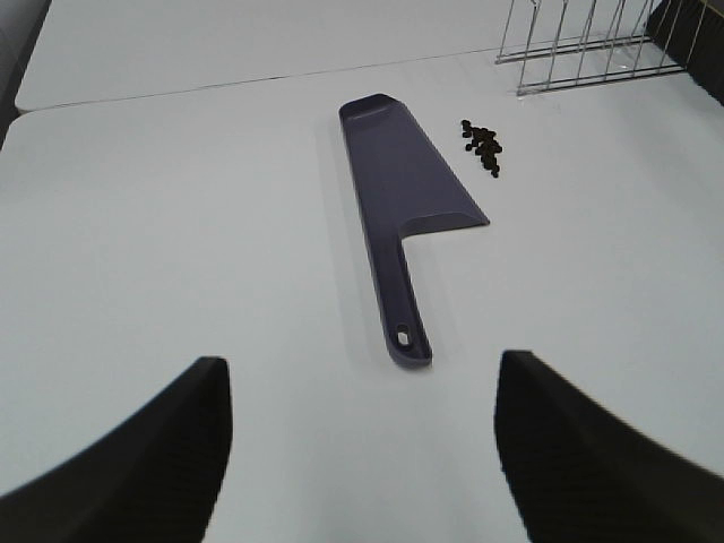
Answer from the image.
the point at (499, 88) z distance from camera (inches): 25.1
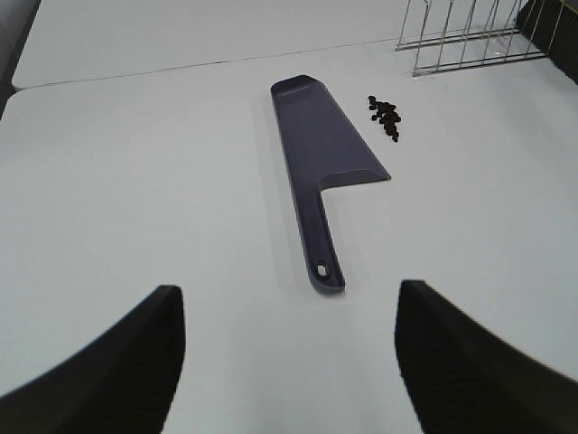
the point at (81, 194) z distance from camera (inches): 19.4
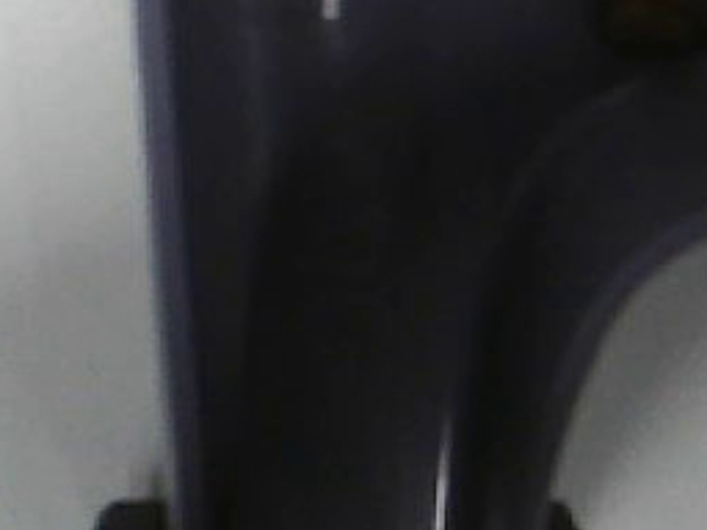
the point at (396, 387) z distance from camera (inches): 4.9
